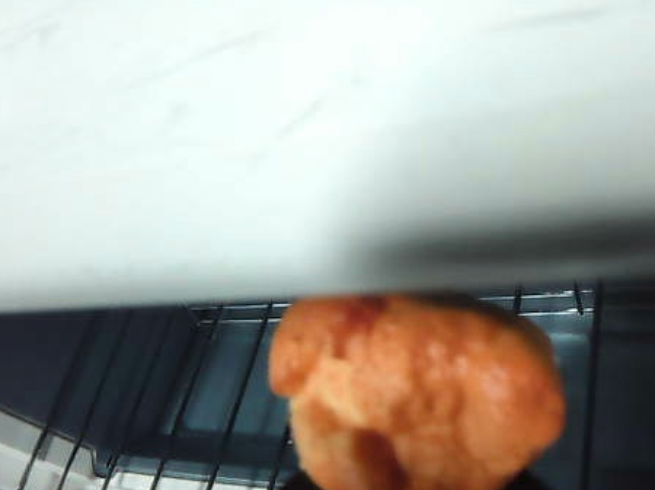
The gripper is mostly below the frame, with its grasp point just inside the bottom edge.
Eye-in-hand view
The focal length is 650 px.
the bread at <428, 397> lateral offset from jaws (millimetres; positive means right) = +2
